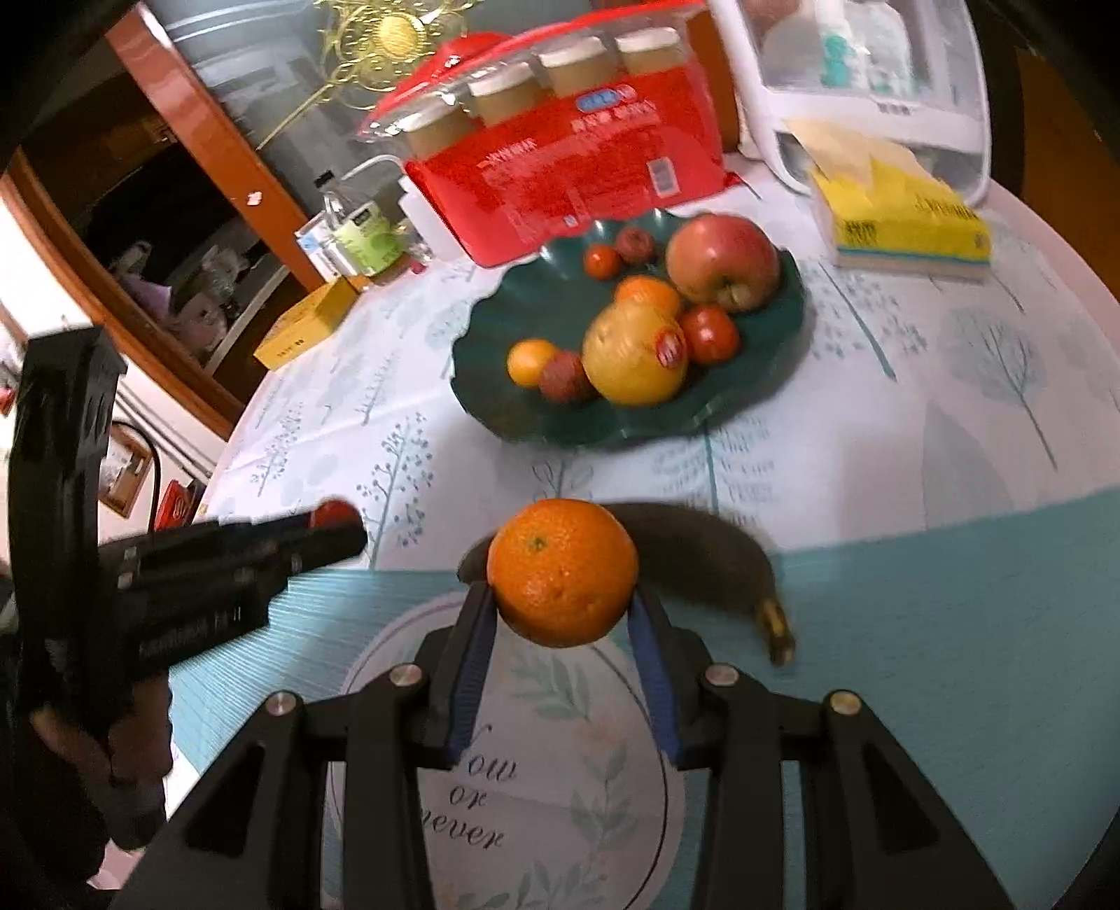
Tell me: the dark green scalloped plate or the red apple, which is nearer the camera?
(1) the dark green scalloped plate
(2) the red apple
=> 2
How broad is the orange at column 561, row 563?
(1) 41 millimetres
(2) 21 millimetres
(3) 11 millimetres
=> 1
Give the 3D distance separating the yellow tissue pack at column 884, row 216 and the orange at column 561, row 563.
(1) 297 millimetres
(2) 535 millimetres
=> 1
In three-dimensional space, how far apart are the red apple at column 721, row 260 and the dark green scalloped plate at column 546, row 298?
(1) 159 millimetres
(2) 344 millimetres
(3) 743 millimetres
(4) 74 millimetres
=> 1
